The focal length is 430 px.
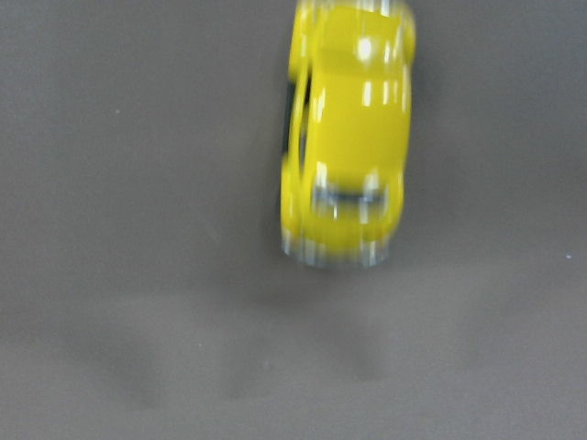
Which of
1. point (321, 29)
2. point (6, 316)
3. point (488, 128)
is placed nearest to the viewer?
point (321, 29)

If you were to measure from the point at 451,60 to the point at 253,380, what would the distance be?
164mm

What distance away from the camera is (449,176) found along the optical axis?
0.19m

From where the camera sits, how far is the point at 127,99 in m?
0.17

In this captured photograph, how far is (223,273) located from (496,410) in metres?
0.13

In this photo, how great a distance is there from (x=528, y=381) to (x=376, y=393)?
6.9 cm

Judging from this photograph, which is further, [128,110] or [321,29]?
[128,110]

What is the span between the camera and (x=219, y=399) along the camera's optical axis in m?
0.17

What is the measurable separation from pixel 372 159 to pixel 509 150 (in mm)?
95

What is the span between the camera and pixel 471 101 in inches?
7.51

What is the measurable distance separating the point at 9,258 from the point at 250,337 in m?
0.10

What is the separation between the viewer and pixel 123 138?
17.4cm

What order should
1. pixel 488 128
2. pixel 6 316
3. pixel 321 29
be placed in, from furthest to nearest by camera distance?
pixel 488 128
pixel 6 316
pixel 321 29

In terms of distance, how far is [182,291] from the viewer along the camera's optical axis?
0.17m

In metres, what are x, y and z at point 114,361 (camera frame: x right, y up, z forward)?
(-0.071, -0.056, 0.169)

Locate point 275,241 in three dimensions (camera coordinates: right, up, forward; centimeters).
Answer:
(-0.7, -0.8, 17.8)

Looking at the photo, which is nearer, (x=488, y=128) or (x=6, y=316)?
(x=6, y=316)

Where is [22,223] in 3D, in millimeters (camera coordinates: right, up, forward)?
(-107, -1, 168)

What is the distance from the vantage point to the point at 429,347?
0.602 feet

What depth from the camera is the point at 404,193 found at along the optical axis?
186 mm

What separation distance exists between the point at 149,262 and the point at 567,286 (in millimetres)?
184

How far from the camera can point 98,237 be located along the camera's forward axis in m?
0.17

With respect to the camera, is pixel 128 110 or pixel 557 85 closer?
pixel 128 110
